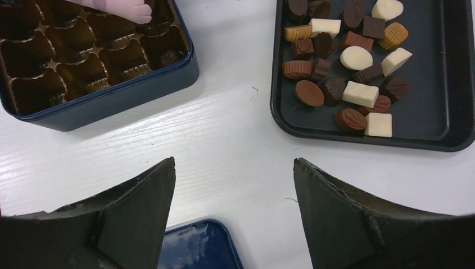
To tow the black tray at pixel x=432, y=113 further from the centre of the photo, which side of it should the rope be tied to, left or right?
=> right
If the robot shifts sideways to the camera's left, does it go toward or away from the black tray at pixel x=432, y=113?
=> away from
